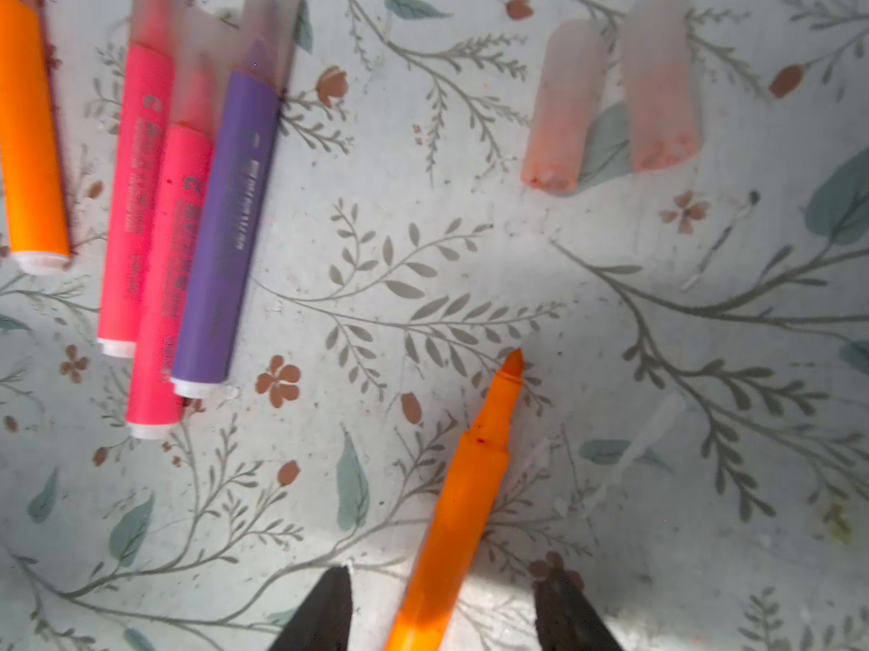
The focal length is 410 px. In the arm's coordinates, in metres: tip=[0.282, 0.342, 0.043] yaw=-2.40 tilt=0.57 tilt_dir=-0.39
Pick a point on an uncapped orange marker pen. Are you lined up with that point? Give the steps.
Uncapped orange marker pen: at (471, 482)
Going straight down, the gripper lands at: (459, 556)
Gap right in the picture: about 0.003 m
Gap up in the picture: about 0.020 m
Picture right, in the arm's axes = (cos(yaw), sin(yaw)) = (cos(-2.40), sin(-2.40)) = (-0.737, -0.675)
Picture up, in the arm's axes = (-sin(yaw), cos(yaw)) = (0.675, -0.737)
Move = gap right * picture right + gap up * picture up = 0.003 * (-0.737, -0.675) + 0.020 * (0.675, -0.737) = (0.011, -0.017) m
Goal = tip + move = (0.282, 0.342) + (0.011, -0.017) = (0.293, 0.325) m
Length of the move = sqrt(0.011^2 + (-0.017)^2) = 0.02025 m
Lined up (within 0.02 m)? 0.02025 >= 0.02, so no
